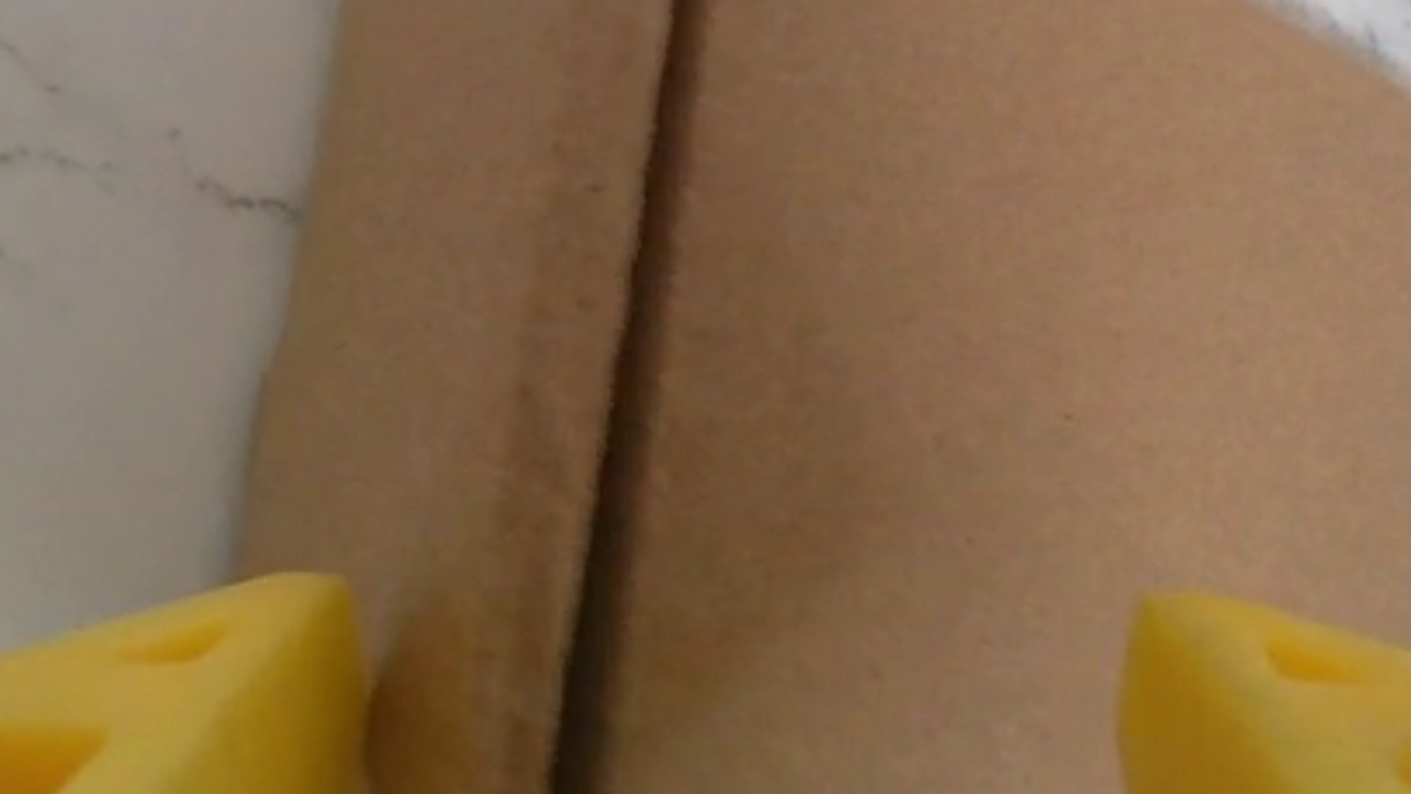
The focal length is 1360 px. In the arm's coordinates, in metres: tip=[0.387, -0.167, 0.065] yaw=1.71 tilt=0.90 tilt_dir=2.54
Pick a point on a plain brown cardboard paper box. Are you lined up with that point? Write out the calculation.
Plain brown cardboard paper box: at (934, 279)
Spot straight below the gripper: (728, 648)
Offset right in the picture ≈ 0.021 m
Offset up in the picture ≈ 0.027 m
Picture right, in the arm's axes = (cos(yaw), sin(yaw)) = (cos(1.71), sin(1.71)) = (-0.139, 0.990)
Picture up, in the arm's axes = (-sin(yaw), cos(yaw)) = (-0.990, -0.139)
Move = offset right × picture right + offset up × picture up = 0.021 × (-0.139, 0.990) + 0.027 × (-0.990, -0.139) = (-0.030, 0.017) m
Target = tip + move = (0.387, -0.167) + (-0.030, 0.017) = (0.357, -0.150) m
Length of the move = √((-0.030)² + 0.017²) = 0.034 m
Lined up (within 0.02 m)? 0.034 ≥ 0.02, so no
